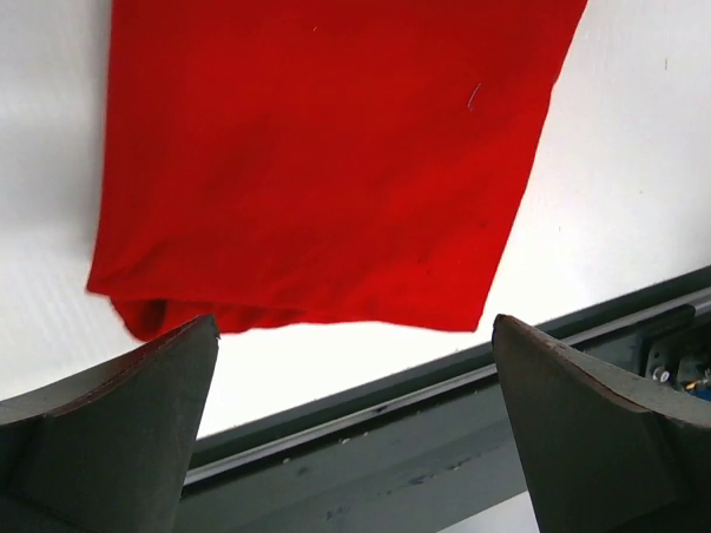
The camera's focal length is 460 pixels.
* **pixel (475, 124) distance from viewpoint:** 24 centimetres
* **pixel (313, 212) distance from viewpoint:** 23 centimetres
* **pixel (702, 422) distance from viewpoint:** 6 centimetres
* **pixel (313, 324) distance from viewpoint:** 26 centimetres
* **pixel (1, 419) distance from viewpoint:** 7 centimetres
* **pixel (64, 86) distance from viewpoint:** 18 centimetres
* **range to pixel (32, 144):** 18 centimetres
